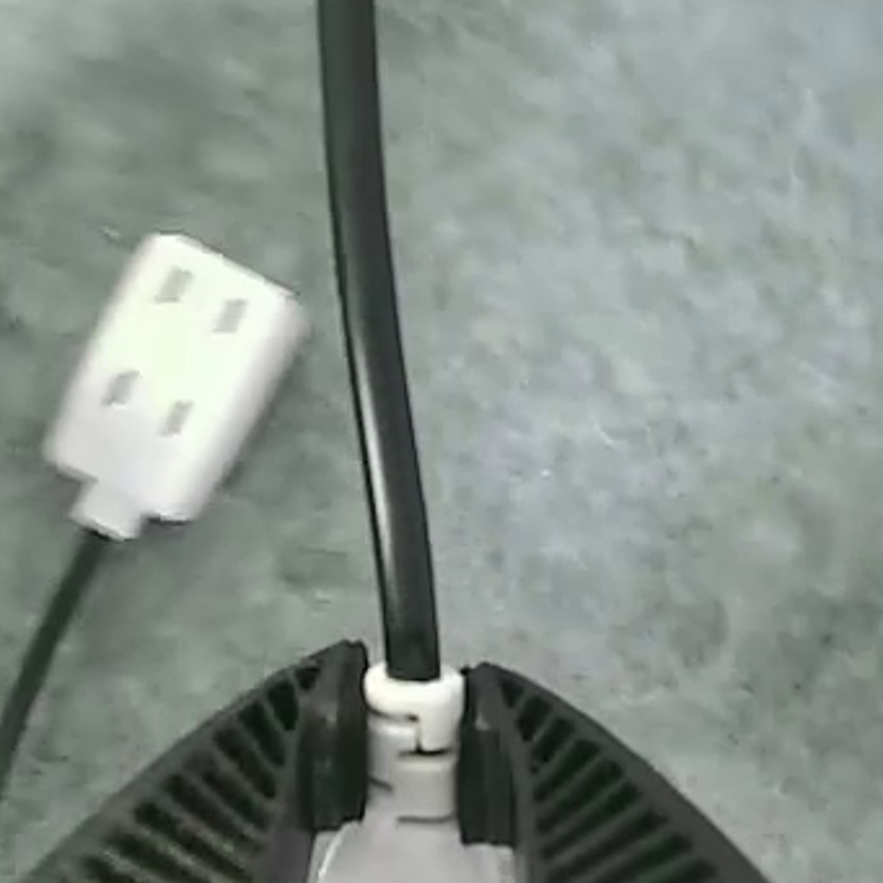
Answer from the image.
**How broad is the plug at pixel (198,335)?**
3.6 centimeters

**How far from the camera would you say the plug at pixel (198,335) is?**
23.9 centimeters

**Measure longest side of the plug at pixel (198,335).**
6.1 centimeters

